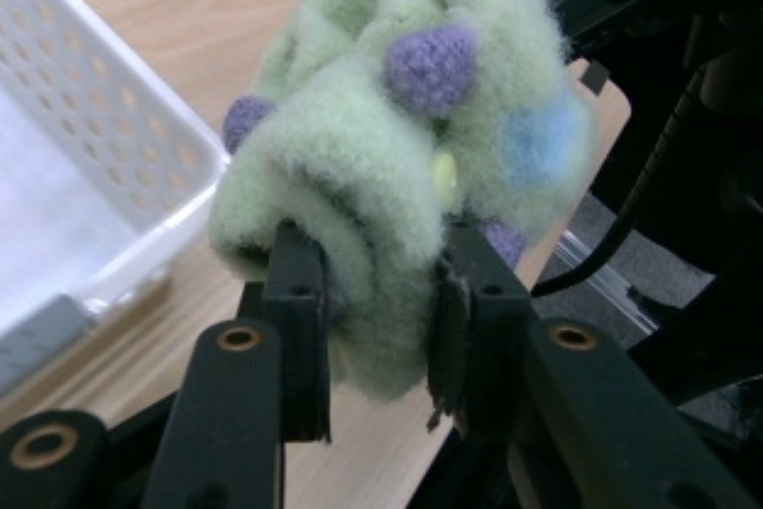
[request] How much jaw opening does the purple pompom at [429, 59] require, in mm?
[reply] Approx. 15 millimetres.
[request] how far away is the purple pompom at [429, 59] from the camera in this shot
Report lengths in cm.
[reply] Approx. 8.7 centimetres.
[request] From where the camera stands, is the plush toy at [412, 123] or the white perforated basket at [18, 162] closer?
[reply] The plush toy.
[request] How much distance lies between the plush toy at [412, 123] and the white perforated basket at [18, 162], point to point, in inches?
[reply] Approx. 8.0 inches.
